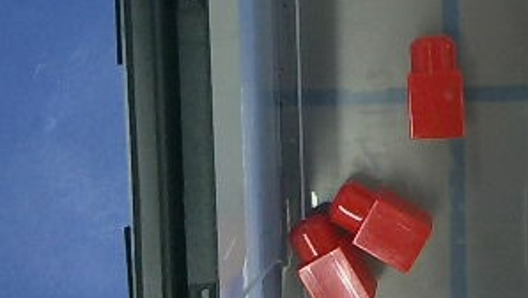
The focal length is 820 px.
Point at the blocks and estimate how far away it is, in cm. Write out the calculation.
Location: (436, 87)
Edges: (436, 36), (436, 139)
Span in pixels = 139 − 36 = 103 px
Physical span ≈ 5.9 cm
Distance = focal length × physical span ÷ span in pixels = 820 × 5.9 ÷ 103 = 47.0 cm
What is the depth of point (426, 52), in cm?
46.6
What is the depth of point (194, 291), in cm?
33.9
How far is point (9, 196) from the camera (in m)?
0.51
